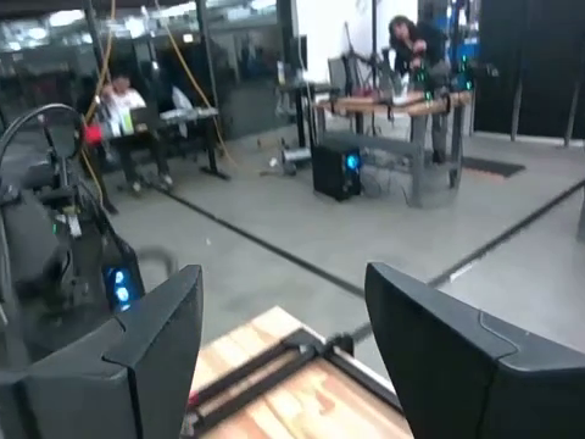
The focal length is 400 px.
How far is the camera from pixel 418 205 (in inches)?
140.16

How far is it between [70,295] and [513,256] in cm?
290.1

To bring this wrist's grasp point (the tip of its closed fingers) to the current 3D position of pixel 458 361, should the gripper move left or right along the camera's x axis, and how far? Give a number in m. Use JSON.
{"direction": "right", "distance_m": 0.029}

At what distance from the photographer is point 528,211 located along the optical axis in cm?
328.5

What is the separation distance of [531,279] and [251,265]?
5.761 ft

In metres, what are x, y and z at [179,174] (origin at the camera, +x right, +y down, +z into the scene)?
(-1.485, -0.586, 5.092)

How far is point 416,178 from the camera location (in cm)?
350.8

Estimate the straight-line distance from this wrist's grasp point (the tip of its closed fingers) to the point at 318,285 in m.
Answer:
2.496

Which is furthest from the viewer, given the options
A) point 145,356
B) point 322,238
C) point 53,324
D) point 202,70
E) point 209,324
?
point 202,70

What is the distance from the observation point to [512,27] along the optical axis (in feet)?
14.784

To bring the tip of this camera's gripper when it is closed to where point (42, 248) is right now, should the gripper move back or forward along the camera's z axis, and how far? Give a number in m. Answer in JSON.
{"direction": "forward", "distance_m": 0.142}

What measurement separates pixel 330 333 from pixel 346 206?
5.647 ft

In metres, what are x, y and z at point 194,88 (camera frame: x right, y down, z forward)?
(-1.255, -1.675, 4.944)

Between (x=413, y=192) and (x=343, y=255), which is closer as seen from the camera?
(x=343, y=255)

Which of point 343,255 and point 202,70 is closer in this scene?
point 343,255

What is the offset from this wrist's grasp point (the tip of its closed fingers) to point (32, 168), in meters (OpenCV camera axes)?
(-0.224, -0.061, 0.210)

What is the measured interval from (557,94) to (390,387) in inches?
190.53

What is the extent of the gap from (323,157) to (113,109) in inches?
86.47

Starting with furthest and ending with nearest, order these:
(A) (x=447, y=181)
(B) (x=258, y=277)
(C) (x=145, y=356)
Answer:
(A) (x=447, y=181), (B) (x=258, y=277), (C) (x=145, y=356)

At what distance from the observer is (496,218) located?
10.566 feet

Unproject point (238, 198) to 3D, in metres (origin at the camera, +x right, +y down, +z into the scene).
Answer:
(-0.575, -0.225, 4.137)

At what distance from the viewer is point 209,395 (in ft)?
2.311

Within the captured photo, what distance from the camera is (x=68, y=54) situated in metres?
4.201

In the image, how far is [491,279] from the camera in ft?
8.163

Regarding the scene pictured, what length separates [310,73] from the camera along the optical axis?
473.2 cm

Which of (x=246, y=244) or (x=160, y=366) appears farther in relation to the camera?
(x=246, y=244)

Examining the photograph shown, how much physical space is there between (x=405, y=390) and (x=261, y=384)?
2.265ft
